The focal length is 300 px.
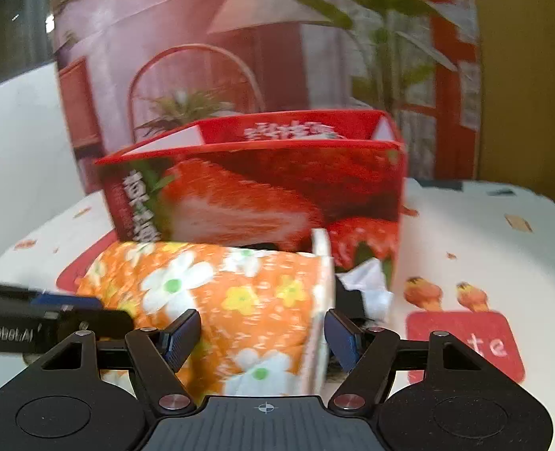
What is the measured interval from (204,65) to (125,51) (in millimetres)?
275

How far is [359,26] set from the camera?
0.521m

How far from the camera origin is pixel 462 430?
39 mm

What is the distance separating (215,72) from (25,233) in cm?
106.0

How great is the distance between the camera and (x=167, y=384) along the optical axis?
0.195 feet

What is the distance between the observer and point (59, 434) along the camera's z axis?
0.111 ft

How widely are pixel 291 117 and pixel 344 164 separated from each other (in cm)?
24.9

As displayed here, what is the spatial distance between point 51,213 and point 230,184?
1219 millimetres

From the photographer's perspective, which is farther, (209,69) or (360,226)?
(209,69)

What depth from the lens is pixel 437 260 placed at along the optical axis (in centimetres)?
28.0

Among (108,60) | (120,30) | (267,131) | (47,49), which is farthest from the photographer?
(47,49)

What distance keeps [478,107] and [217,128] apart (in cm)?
56.0

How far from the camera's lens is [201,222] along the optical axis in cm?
27.2

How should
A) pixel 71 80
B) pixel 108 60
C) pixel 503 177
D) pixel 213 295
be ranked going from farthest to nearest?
pixel 71 80 > pixel 108 60 > pixel 503 177 > pixel 213 295

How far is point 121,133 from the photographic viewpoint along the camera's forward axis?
80.7 centimetres

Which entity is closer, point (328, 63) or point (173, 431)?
point (173, 431)

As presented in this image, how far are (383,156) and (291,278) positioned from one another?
0.108m

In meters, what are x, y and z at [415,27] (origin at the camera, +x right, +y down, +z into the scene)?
(0.298, -0.427, 0.483)

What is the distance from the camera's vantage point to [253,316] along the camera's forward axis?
0.150m

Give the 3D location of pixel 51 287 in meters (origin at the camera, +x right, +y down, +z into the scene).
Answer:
(-0.292, 0.075, 0.298)

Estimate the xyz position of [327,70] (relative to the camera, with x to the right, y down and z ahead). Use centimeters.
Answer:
(11.2, -34.4, 59.3)

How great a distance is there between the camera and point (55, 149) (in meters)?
0.969
